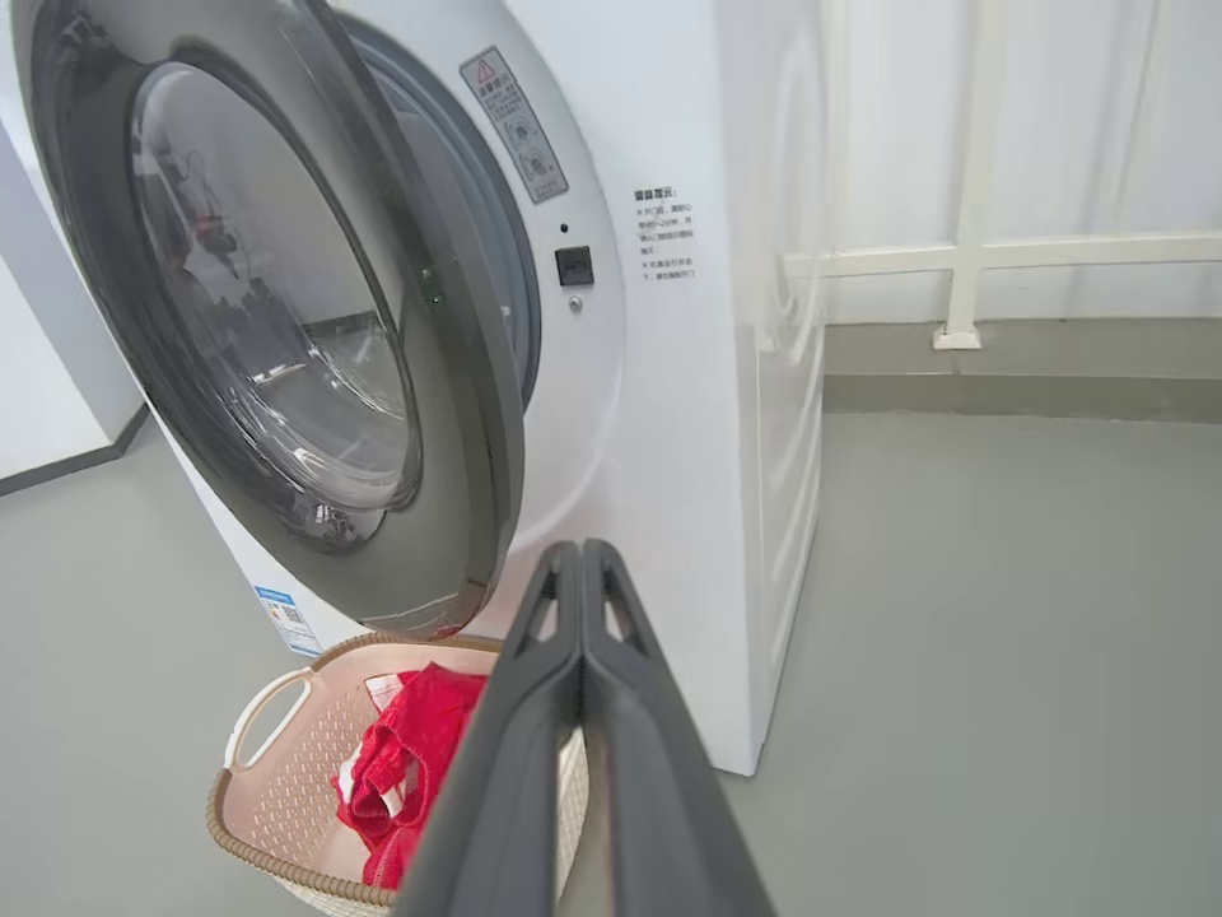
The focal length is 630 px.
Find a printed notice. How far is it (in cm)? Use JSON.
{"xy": [665, 218], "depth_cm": 35.2}
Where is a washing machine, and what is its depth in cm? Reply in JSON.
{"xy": [438, 214], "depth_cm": 27.6}
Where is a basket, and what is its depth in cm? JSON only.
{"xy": [280, 829], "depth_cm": 59.6}
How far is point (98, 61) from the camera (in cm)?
41.3
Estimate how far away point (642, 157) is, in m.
0.34
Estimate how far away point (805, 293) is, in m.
0.61
